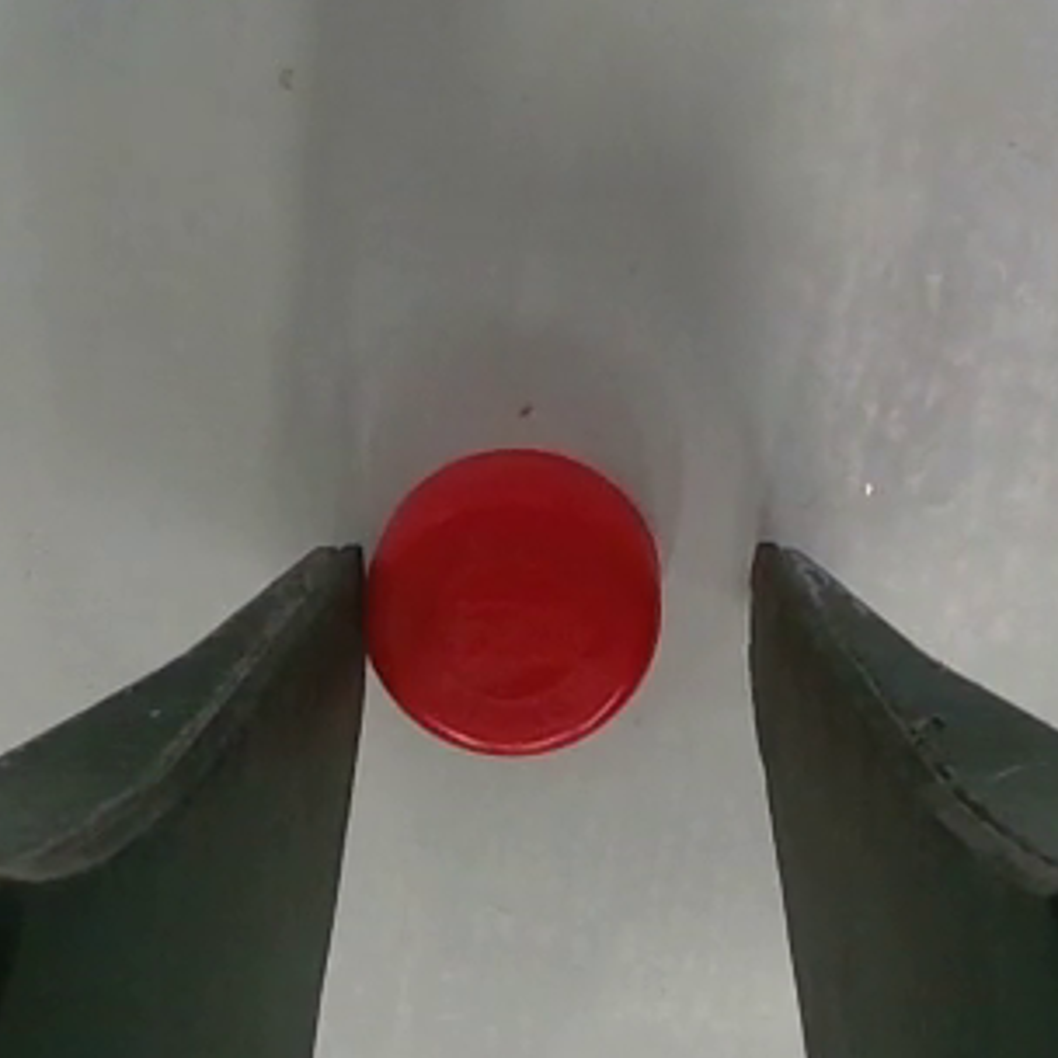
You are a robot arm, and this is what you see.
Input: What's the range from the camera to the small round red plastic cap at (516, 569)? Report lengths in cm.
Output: 14.0 centimetres
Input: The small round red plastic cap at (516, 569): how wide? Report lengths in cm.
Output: 3.1 centimetres
